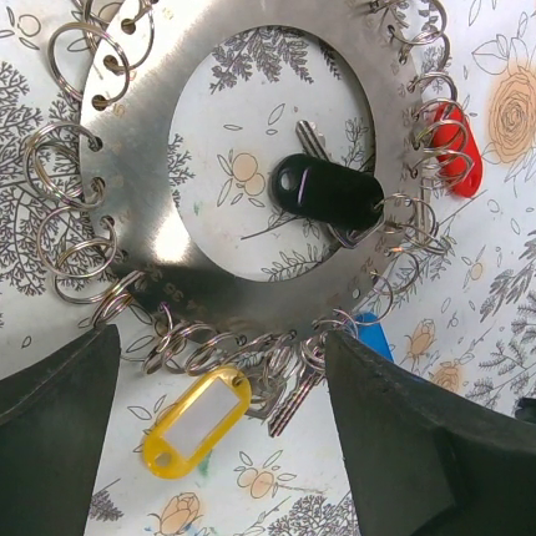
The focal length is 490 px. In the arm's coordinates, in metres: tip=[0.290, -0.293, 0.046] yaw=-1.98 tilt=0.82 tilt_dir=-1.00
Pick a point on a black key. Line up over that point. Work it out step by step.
Black key: at (313, 188)
Where the gripper would land: (184, 319)
Error right in the picture ~ 0.048 m
Error up in the picture ~ 0.045 m
Picture right, in the arm's axes = (cos(yaw), sin(yaw)) = (cos(-1.98), sin(-1.98)) = (-0.398, -0.917)
Picture up, in the arm's axes = (-sin(yaw), cos(yaw)) = (0.917, -0.398)
Move = error right * picture right + error up * picture up = 0.048 * (-0.398, -0.917) + 0.045 * (0.917, -0.398) = (0.022, -0.062) m
Goal = tip + move = (0.290, -0.293) + (0.022, -0.062) = (0.312, -0.355) m
Length of the move = sqrt(0.022**2 + (-0.062)**2) = 0.066 m
Lined up already (within 0.02 m)? 0.066 >= 0.02, so no
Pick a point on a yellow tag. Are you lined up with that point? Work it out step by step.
Yellow tag: at (216, 402)
Where the gripper would land: (184, 319)
Error right in the picture ~ 0.013 m
Error up in the picture ~ -0.036 m
Picture right, in the arm's axes = (cos(yaw), sin(yaw)) = (cos(-1.98), sin(-1.98)) = (-0.398, -0.917)
Picture up, in the arm's axes = (-sin(yaw), cos(yaw)) = (0.917, -0.398)
Move = error right * picture right + error up * picture up = 0.013 * (-0.398, -0.917) + (-0.036) * (0.917, -0.398) = (-0.038, 0.002) m
Goal = tip + move = (0.290, -0.293) + (-0.038, 0.002) = (0.252, -0.291) m
Length of the move = sqrt((-0.038)**2 + 0.002**2) = 0.038 m
Lined up (within 0.02 m)? 0.038 >= 0.02, so no
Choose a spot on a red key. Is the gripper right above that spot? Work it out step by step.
Red key: at (449, 136)
Where the gripper would land: (184, 319)
Error right in the picture ~ 0.123 m
Error up in the picture ~ 0.066 m
Picture right, in the arm's axes = (cos(yaw), sin(yaw)) = (cos(-1.98), sin(-1.98)) = (-0.398, -0.917)
Picture up, in the arm's axes = (-sin(yaw), cos(yaw)) = (0.917, -0.398)
Move = error right * picture right + error up * picture up = 0.123 * (-0.398, -0.917) + 0.066 * (0.917, -0.398) = (0.012, -0.139) m
Goal = tip + move = (0.290, -0.293) + (0.012, -0.139) = (0.302, -0.432) m
Length of the move = sqrt(0.012**2 + (-0.139)**2) = 0.140 m
Lined up (within 0.02 m)? 0.140 >= 0.02, so no
